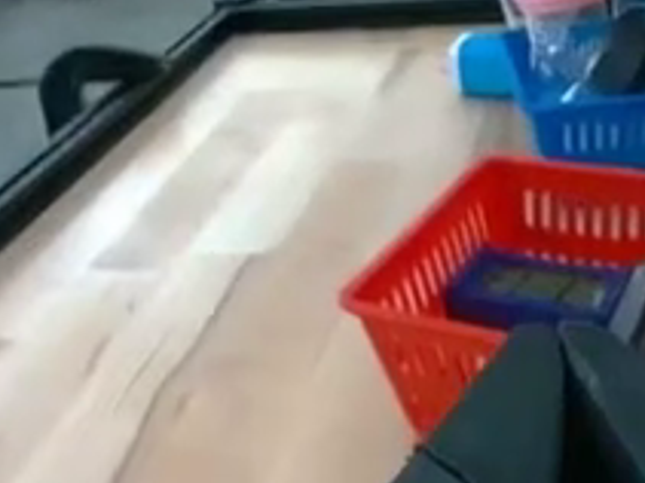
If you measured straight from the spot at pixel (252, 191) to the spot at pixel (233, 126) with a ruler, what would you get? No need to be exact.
Roughly 9 cm.

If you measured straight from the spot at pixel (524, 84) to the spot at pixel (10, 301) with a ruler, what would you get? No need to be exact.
Roughly 25 cm.

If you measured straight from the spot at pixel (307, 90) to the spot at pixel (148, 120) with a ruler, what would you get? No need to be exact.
Roughly 10 cm.

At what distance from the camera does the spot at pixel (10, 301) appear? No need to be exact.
Depth: 46 cm.

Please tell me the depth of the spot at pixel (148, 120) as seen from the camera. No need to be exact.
About 63 cm.

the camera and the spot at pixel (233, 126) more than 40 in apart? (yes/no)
no

